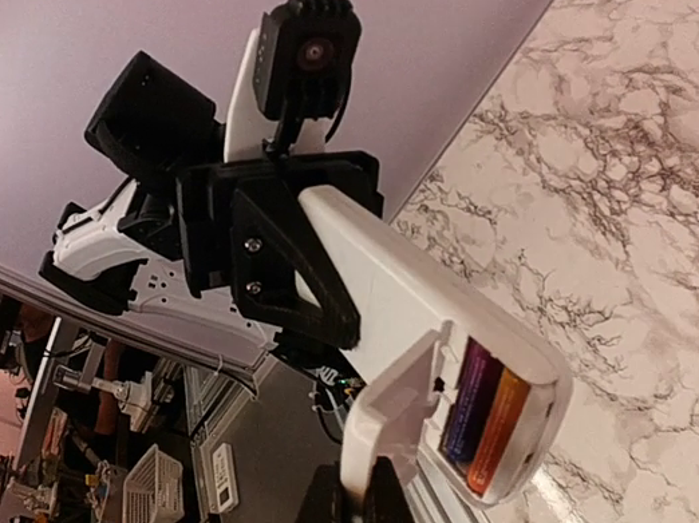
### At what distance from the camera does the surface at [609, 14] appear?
52.6 centimeters

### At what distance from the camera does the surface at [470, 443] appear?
11.1 centimeters

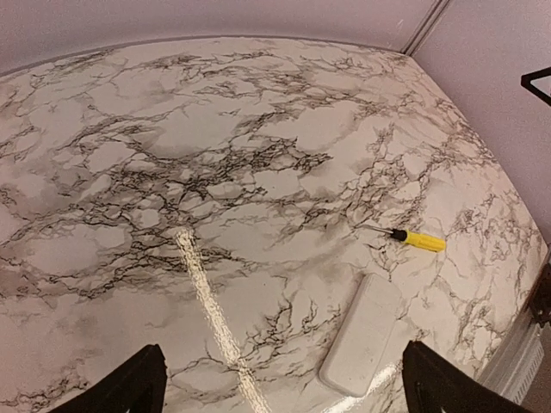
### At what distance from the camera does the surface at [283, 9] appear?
51.9 centimeters

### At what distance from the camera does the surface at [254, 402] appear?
22.4 centimeters

